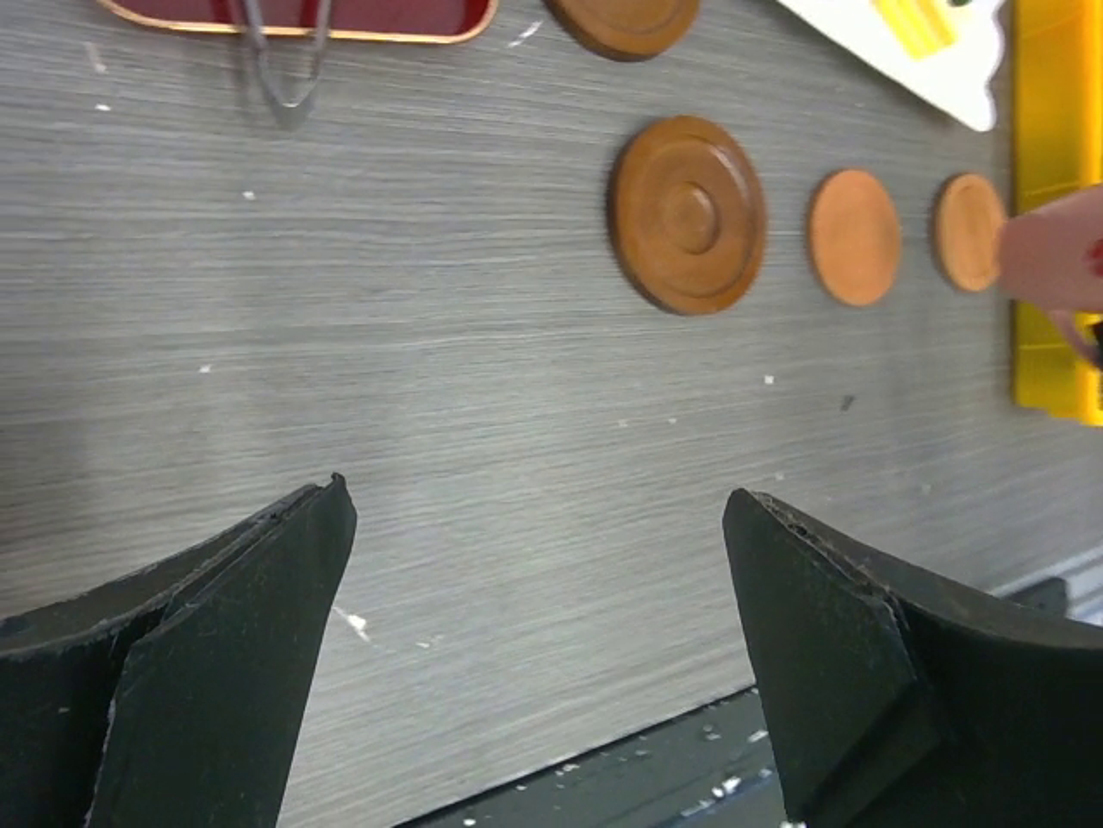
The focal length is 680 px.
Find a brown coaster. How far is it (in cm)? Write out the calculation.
Location: (686, 202)
Edges: (688, 116), (688, 314)
Apparent size = 314 - 116 = 198 px
Physical size: about 10.9 cm
Distance = focal length * physical size / apparent size = 680 * 10.9 / 198 = 37.4 cm
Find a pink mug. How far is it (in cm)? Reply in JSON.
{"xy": [1052, 245], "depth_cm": 37.5}
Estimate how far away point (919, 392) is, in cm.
49.8
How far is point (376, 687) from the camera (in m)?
0.305
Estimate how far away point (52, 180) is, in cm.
24.1
